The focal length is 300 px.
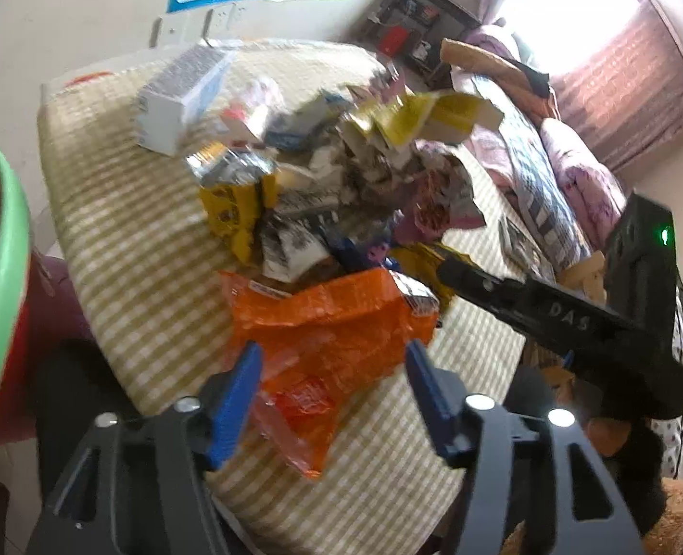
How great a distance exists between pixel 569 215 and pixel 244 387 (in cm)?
73.8

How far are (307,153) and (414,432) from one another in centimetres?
23.6

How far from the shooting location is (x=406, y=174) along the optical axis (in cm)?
21.3

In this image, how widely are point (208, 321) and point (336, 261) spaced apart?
8.0 cm

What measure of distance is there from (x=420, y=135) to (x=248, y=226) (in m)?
0.145

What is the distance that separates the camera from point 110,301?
12.7 cm

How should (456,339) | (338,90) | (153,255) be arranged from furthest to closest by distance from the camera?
(338,90) → (456,339) → (153,255)

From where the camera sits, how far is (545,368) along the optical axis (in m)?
0.455

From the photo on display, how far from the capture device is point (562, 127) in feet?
3.000

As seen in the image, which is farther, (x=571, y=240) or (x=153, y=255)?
(x=571, y=240)

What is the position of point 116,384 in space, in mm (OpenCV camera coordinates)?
(-123, 60, 120)

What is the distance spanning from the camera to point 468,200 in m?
0.218

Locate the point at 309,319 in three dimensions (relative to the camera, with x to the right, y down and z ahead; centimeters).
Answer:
(-1.4, 1.9, 13.3)

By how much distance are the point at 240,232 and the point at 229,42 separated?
310 millimetres

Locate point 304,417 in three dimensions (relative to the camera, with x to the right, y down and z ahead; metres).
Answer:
(-0.017, 0.065, 0.126)

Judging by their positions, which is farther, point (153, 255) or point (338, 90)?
point (338, 90)

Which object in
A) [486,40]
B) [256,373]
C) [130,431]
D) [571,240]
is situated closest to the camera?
[130,431]

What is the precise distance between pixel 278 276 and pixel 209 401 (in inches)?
3.67

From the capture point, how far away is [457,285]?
171 millimetres

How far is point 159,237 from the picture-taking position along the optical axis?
15.5cm

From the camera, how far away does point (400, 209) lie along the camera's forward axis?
220 mm

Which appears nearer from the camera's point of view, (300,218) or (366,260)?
(366,260)

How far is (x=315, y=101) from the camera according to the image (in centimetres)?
22.3
